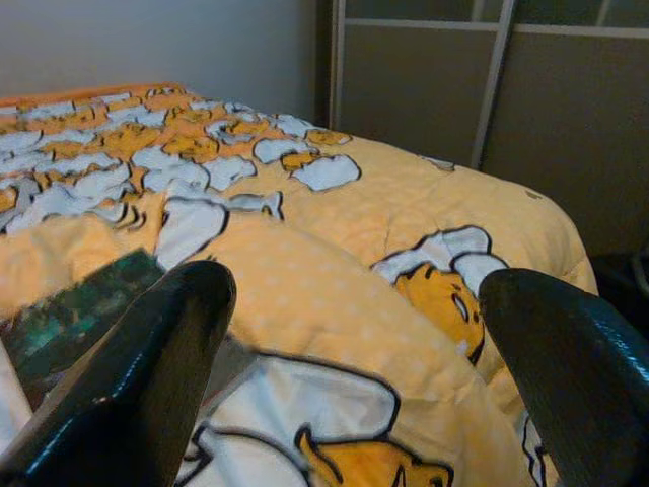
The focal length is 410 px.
farther item, the point at (506, 80) vs the point at (450, 336) ... The point at (506, 80)
the point at (289, 337) depth ... 34 centimeters
the point at (481, 257) distance from lens ... 51 centimeters
camera-to-point at (357, 311) distance ... 36 centimeters
the point at (128, 234) distance from lens ... 46 centimeters
distance camera to the point at (320, 323) ... 35 centimeters
